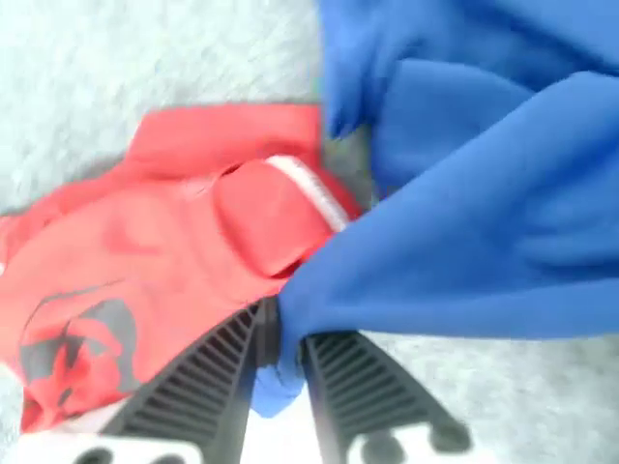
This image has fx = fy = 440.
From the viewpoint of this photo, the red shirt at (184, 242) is 200 mm away.
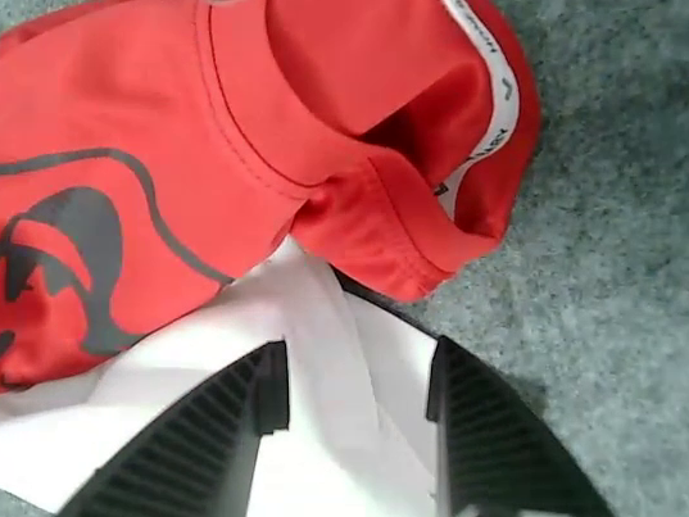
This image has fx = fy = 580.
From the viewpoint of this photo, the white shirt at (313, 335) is 176 mm away.
